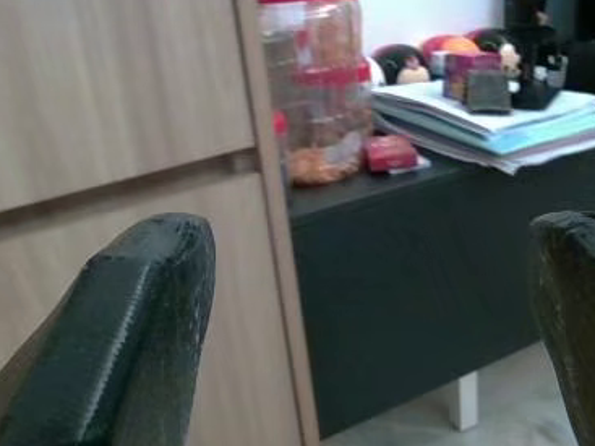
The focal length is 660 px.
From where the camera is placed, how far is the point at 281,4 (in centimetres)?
83.7

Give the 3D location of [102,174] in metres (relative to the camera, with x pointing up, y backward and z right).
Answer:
(0.038, -0.514, -0.149)

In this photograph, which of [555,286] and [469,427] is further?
[469,427]

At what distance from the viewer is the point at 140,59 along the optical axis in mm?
495

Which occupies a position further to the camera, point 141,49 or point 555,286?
point 141,49

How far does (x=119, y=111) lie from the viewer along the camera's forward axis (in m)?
0.502

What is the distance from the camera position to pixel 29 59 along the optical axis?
18.26 inches

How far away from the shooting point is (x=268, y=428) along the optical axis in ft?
2.211

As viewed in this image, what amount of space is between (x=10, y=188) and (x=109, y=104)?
94 mm

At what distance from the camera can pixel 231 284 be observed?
59.7 centimetres

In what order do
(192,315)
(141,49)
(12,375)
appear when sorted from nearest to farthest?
(12,375) → (192,315) → (141,49)

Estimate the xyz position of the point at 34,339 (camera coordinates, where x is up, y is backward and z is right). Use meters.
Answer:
(-0.012, -0.069, -0.027)

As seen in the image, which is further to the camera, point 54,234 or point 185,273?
point 54,234

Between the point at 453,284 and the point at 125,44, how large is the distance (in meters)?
0.618

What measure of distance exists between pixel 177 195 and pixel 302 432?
29.8 cm

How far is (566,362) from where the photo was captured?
0.301ft

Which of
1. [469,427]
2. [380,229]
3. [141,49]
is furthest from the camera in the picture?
[469,427]

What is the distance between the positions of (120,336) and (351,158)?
86.1cm

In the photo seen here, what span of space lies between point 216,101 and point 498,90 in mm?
533

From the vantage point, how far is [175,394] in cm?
8.0

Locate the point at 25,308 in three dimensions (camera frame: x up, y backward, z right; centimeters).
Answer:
(-6.6, -52.7, -21.1)

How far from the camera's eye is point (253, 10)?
0.518 metres

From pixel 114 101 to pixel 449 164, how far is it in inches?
21.39
